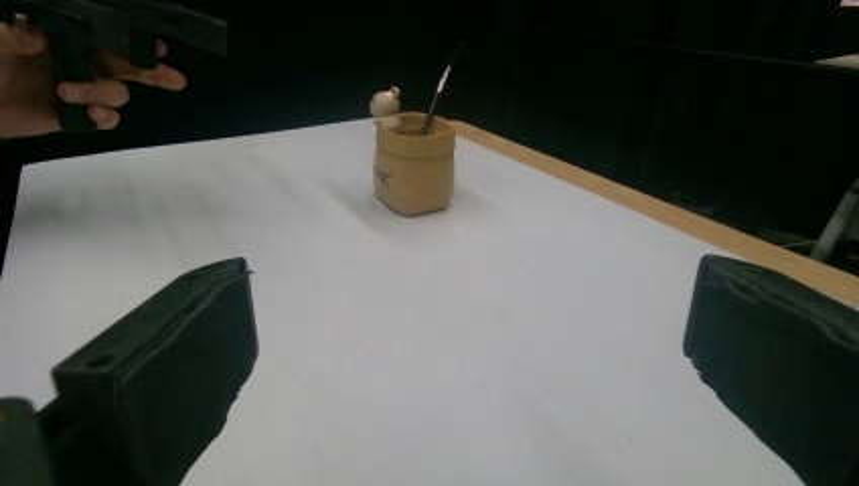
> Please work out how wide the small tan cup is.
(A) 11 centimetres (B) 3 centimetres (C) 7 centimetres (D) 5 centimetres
(C) 7 centimetres
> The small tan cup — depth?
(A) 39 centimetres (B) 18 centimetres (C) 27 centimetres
(A) 39 centimetres
